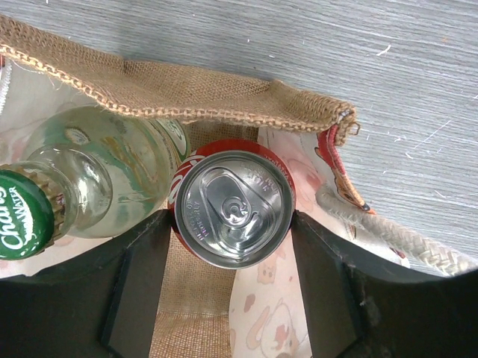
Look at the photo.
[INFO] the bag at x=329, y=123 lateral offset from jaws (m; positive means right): +0.03
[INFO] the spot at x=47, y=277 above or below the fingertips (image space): below
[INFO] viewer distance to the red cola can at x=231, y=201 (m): 0.13
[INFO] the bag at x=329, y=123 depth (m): 0.09
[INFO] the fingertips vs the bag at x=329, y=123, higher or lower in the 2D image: lower
